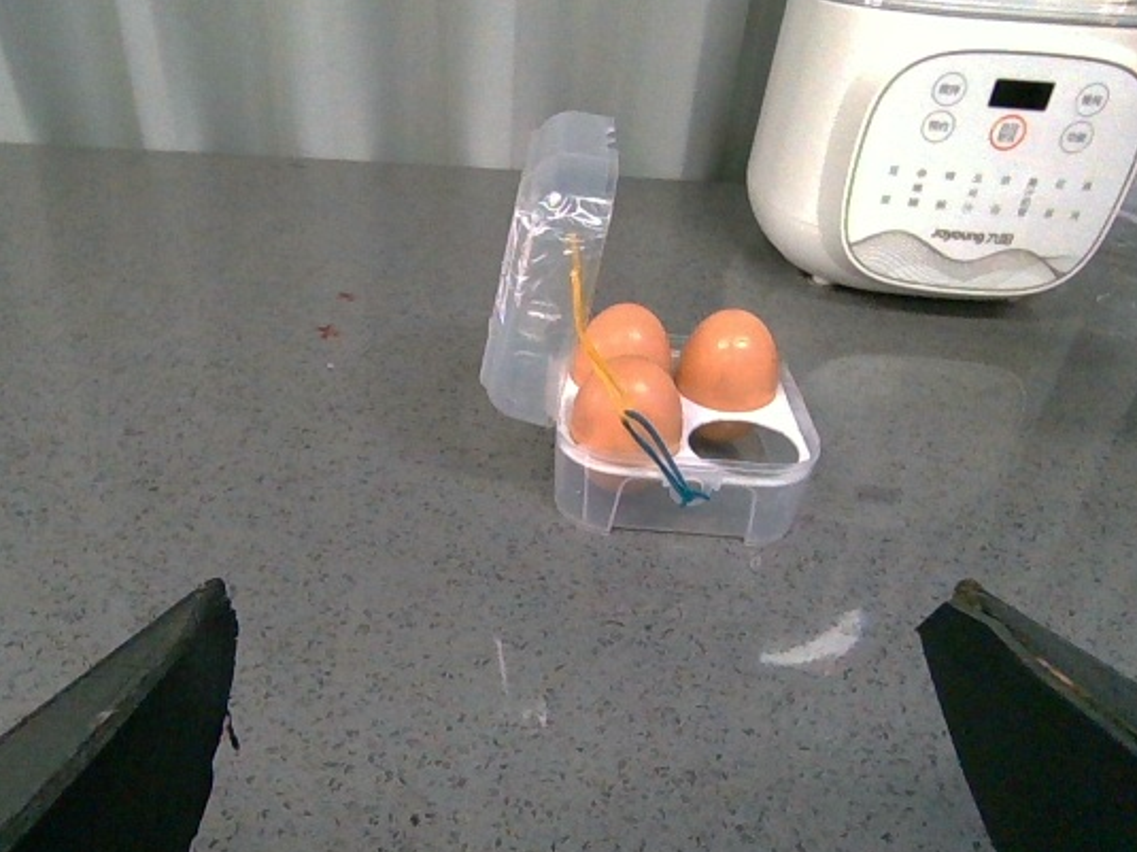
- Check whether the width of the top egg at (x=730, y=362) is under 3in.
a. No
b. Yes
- b.
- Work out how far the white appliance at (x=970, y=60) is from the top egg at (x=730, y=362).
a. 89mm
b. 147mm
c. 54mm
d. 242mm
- d.
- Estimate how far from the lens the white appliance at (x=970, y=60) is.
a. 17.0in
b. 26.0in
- a.
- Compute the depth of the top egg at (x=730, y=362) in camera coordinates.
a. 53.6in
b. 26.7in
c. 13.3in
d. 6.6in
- c.
